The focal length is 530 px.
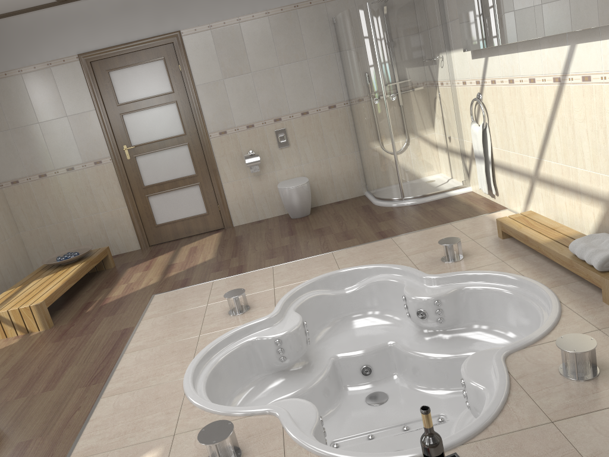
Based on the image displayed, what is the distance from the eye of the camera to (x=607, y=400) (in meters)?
1.97

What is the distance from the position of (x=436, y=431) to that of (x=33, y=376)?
8.15ft

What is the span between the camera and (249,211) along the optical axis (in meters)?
5.92

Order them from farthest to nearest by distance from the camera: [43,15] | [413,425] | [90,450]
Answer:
1. [43,15]
2. [413,425]
3. [90,450]

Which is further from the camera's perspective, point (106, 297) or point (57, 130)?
point (57, 130)

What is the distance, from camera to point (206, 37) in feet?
17.8

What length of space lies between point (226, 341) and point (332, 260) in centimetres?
124

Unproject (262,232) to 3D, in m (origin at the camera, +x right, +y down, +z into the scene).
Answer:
(-0.43, 0.04, 5.43)

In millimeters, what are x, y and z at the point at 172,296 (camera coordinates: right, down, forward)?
(-1047, 539, 4173)

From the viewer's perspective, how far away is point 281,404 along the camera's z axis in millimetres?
2510

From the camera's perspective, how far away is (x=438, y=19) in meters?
4.73

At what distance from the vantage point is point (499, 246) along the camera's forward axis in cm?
364

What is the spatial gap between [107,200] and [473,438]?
191 inches

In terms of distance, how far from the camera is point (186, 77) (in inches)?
217

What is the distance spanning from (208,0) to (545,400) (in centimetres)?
483

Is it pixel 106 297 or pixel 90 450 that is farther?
pixel 106 297

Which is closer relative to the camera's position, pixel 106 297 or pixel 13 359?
pixel 13 359

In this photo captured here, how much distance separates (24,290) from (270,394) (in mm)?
2575

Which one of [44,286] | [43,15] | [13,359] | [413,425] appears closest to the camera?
[413,425]

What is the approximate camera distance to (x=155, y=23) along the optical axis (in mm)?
5359

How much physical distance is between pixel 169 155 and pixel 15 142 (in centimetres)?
159

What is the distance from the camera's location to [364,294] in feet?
12.5

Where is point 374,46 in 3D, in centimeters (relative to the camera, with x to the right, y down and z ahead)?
(64, -166, 481)
